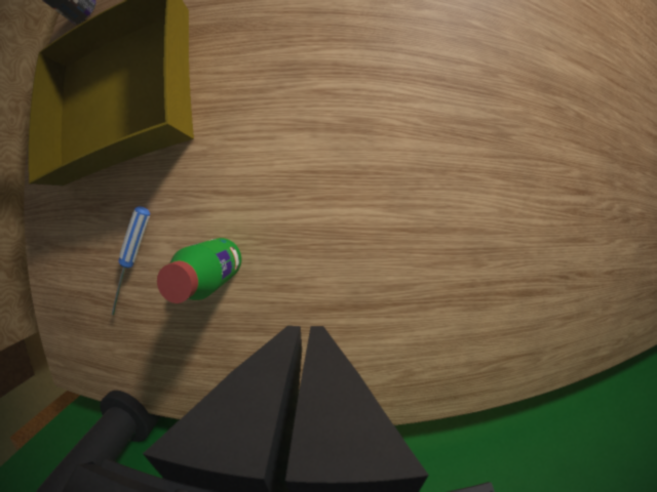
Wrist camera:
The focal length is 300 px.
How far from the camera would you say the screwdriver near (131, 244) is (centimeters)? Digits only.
29.3
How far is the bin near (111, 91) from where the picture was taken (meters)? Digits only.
0.285
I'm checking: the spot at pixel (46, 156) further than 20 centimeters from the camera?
Yes.
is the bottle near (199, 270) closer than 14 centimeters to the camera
No.
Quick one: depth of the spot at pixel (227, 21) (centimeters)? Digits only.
28.7
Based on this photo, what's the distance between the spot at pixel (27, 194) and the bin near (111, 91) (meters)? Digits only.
0.222
